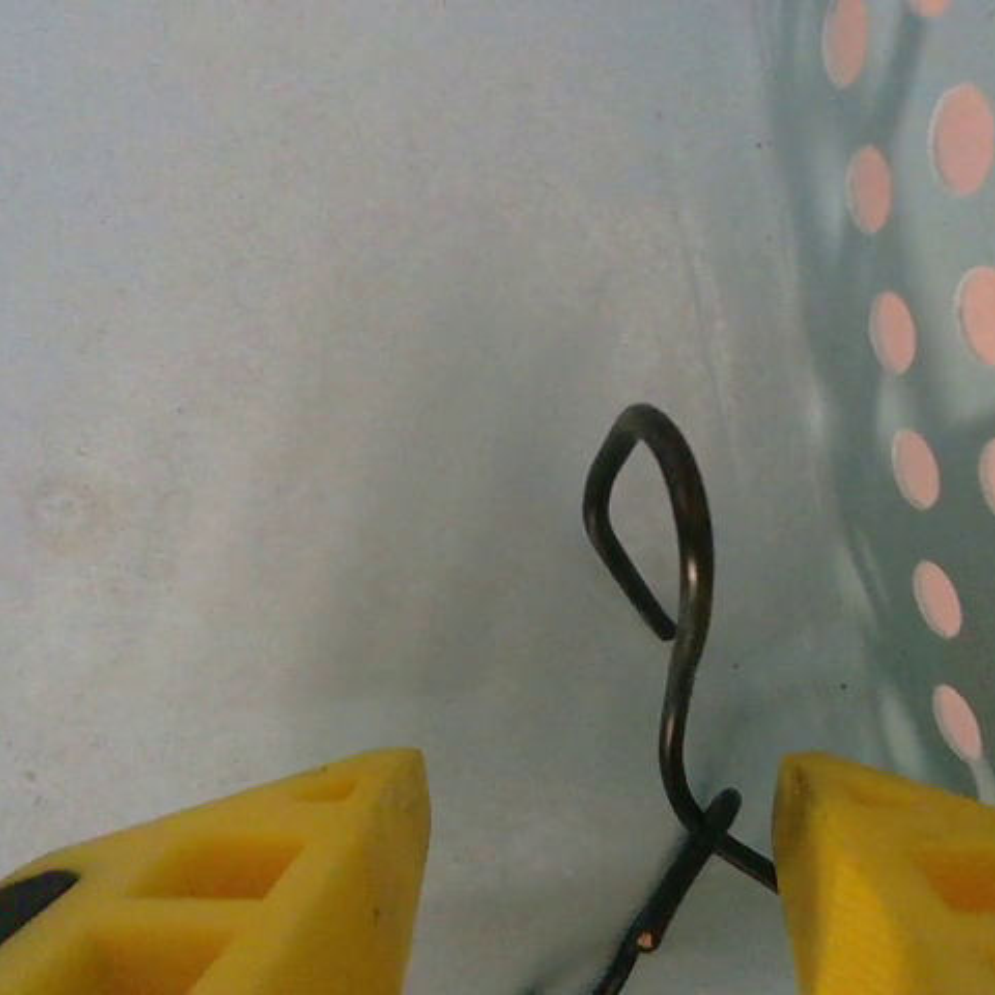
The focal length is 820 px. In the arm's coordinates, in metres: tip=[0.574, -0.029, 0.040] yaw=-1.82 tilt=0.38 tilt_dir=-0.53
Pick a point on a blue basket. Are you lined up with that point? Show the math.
Blue basket: at (937, 374)
Where the gripper would land: (591, 745)
Gap right in the picture ~ 0.031 m
Gap up in the picture ~ 0.047 m
Picture right, in the arm's axes = (cos(yaw), sin(yaw)) = (cos(-1.82), sin(-1.82)) = (-0.247, -0.969)
Picture up, in the arm's axes = (-sin(yaw), cos(yaw)) = (0.969, -0.247)
Move = gap right * picture right + gap up * picture up = 0.031 * (-0.247, -0.969) + 0.047 * (0.969, -0.247) = (0.038, -0.042) m
Goal = tip + move = (0.574, -0.029) + (0.038, -0.042) = (0.612, -0.071) m
Length of the move = sqrt(0.038**2 + (-0.042)**2) = 0.057 m
Lined up (within 0.02 m)? 0.057 >= 0.02, so no
